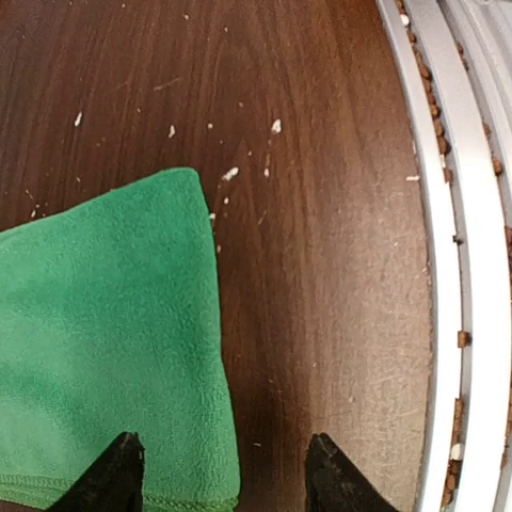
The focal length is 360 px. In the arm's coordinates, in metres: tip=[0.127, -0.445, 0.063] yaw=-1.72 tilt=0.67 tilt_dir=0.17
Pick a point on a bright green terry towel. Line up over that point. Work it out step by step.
Bright green terry towel: pixel (61, 333)
Spot straight below the gripper: (251, 416)
Error right in the image ≈ -0.088 m
Error up in the image ≈ 0.033 m
Image right, in the arm's axes = (cos(yaw), sin(yaw)) = (cos(-1.72), sin(-1.72)) = (-0.149, -0.989)
Image up, in the arm's axes = (-sin(yaw), cos(yaw)) = (0.989, -0.149)
Move = error right * image right + error up * image up = -0.088 * (-0.149, -0.989) + 0.033 * (0.989, -0.149) = (0.046, 0.082) m
Goal = tip + move = (0.127, -0.445) + (0.046, 0.082) = (0.173, -0.363) m
Distance to move = sqrt(0.046^2 + 0.082^2) = 0.094 m
Lined up already (within 0.02 m)? 0.094 >= 0.02, so no
